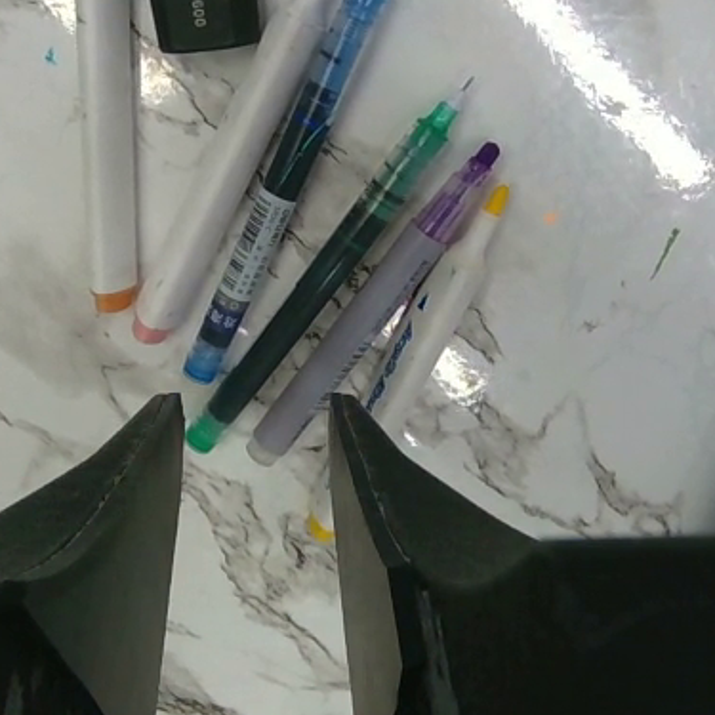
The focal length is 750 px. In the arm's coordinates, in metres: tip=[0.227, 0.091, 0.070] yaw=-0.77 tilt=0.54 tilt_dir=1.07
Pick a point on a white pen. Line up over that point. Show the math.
White pen: at (172, 288)
Spot straight below the gripper: (292, 322)
Gap right in the picture ≈ -0.030 m
Gap up in the picture ≈ 0.010 m
Picture right, in the arm's axes = (cos(yaw), sin(yaw)) = (cos(-0.77), sin(-0.77)) = (0.718, -0.696)
Picture up, in the arm's axes = (-sin(yaw), cos(yaw)) = (0.696, 0.718)
Move = gap right × picture right + gap up × picture up = -0.030 × (0.718, -0.696) + 0.010 × (0.696, 0.718) = (-0.015, 0.028) m
Goal = tip + move = (0.227, 0.091) + (-0.015, 0.028) = (0.212, 0.119) m
Distance to move = √((-0.015)² + 0.028²) = 0.032 m
Lined up before the move (within 0.02 m)? 0.032 ≥ 0.02, so no
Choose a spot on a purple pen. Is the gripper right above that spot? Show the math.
Purple pen: at (422, 243)
Spot straight below the gripper: (292, 322)
Gap right in the picture ≈ 0.032 m
Gap up in the picture ≈ 0.023 m
Picture right, in the arm's axes = (cos(yaw), sin(yaw)) = (cos(-0.77), sin(-0.77)) = (0.718, -0.696)
Picture up, in the arm's axes = (-sin(yaw), cos(yaw)) = (0.696, 0.718)
Move = gap right × picture right + gap up × picture up = 0.032 × (0.718, -0.696) + 0.023 × (0.696, 0.718) = (0.039, -0.006) m
Goal = tip + move = (0.227, 0.091) + (0.039, -0.006) = (0.266, 0.085) m
Distance to move = √(0.039² + (-0.006)²) = 0.039 m
Lined up (within 0.02 m)? 0.039 ≥ 0.02, so no
